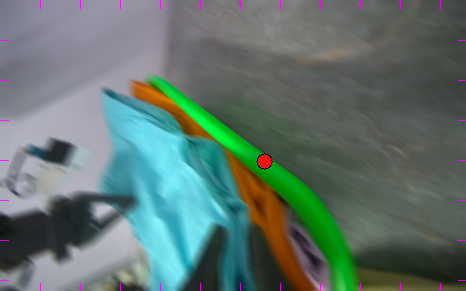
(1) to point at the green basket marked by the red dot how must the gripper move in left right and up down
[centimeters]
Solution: 2.5 right; 1.8 up
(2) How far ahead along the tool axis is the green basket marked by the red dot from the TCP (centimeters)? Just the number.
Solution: 4.9
